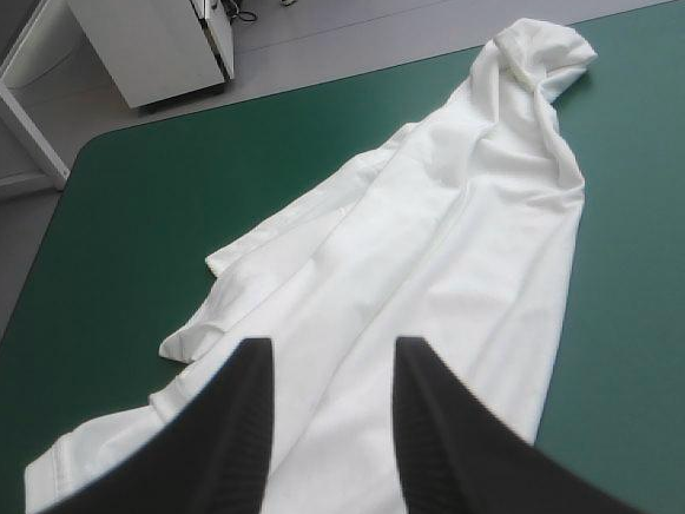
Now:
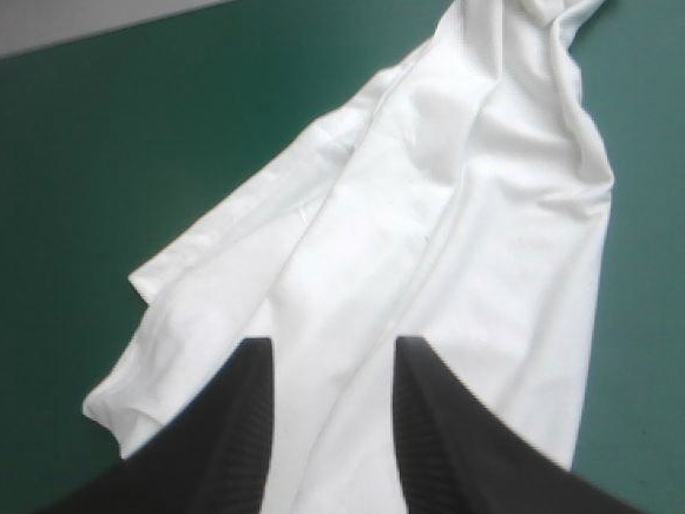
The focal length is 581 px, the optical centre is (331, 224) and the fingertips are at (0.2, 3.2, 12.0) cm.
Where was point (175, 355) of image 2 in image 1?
[237, 295]
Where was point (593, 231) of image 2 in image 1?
[569, 218]
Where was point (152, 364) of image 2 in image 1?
[219, 303]
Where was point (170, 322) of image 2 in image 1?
[234, 280]
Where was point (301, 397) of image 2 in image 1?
[331, 319]
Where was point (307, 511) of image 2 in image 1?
[331, 409]
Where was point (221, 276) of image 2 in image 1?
[275, 251]
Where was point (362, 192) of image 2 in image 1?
[388, 193]
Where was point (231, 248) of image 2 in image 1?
[284, 235]
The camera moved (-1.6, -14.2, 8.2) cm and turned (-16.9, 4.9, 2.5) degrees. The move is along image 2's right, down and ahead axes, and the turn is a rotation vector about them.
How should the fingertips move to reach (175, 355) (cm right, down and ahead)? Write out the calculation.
Same point in image 1: (237, 295)
Lens distortion: small
With the camera's turn undone = (237, 295) rotated by (16.9, -4.9, -2.5) degrees = (183, 127)
Disparity in y = 127 − 355 = -228 px
Pixels from centre = 127 − 224 = -97 px
Depth = (focal length × move down − pixels from centre × move ahead) ÷ disparity = (581 × (-14.2) − (-97) × 8.2) ÷ (-228) = (-8250.2 − (-795.4)) ÷ (-228) = -7454.8 ÷ (-228) = 32.7 cm
Right of the camera = (x − centre x) × depth ÷ focal length = (175 − 331) × 32.7 ÷ 581 = -8.8 cm
Down from the camera = (y − centre y) × depth ÷ focal length = (355 − 224) × 32.7 ÷ 581 = 7.4 cm
From the fingertips = (right, down, depth) − fingertips = (-8.8, 7.4, 32.7) − (0.2, 3.2, 12.0) = (-9.0, 4.2, 20.7) cm
Between the fingers? no
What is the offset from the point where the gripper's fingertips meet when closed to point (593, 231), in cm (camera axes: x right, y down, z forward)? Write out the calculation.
Same point in image 1: (569, 218)
Lens distortion: small
With the camera's turn undone = (569, 218) rotated by (16.9, -4.9, -2.5) degrees = (518, 34)
Disparity in y = 34 − 231 = -197 px
Pixels from centre = 34 − 224 = -190 px
Depth = (focal length × move down − pixels from centre × move ahead) ÷ disparity = (581 × (-14.2) − (-190) × 8.2) ÷ (-197) = (-8250.2 − (-1558)) ÷ (-197) = -6692.2 ÷ (-197) = 34.0 cm
Right of the camera = (x − centre x) × depth ÷ focal length = (593 − 331) × 34.0 ÷ 581 = 15.3 cm
Down from the camera = (y − centre y) × depth ÷ focal length = (231 − 224) × 34.0 ÷ 581 = 0.4 cm
From the fingertips = (right, down, depth) − fingertips = (15.3, 0.4, 34.0) − (0.2, 3.2, 12.0) = (15.1, -2.8, 22.0) cm
Between the fingers? no
